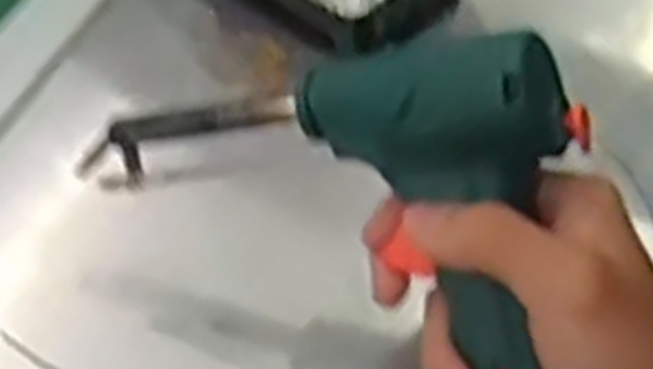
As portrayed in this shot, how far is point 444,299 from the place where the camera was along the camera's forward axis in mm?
437

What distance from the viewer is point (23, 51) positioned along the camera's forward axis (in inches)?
24.92

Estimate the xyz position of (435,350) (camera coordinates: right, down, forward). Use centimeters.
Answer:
(3.7, 5.6, 44.2)

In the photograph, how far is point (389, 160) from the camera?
1.462ft

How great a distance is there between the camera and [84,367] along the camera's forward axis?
51.2 cm

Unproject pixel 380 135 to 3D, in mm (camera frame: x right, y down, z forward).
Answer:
(18, -16, 442)

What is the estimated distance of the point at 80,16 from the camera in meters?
0.645

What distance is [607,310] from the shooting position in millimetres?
403

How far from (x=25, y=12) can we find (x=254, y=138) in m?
0.226

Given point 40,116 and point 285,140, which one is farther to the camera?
point 40,116

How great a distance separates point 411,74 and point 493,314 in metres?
0.083

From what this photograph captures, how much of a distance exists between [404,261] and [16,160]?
22.5cm

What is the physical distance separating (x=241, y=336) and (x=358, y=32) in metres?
0.150

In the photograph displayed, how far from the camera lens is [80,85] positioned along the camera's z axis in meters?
0.619

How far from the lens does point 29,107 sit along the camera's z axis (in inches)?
24.19

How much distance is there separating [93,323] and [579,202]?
21.6 centimetres

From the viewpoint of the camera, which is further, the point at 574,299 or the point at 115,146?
the point at 115,146

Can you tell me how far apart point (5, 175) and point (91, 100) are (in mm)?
53

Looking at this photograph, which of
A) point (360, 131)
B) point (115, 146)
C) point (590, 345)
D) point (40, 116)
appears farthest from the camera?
point (40, 116)

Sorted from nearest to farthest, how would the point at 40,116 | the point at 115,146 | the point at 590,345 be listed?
the point at 590,345 < the point at 115,146 < the point at 40,116

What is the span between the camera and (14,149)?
1.969 feet

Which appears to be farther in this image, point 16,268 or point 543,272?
point 16,268

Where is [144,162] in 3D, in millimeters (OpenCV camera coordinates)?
(-70, -8, 504)
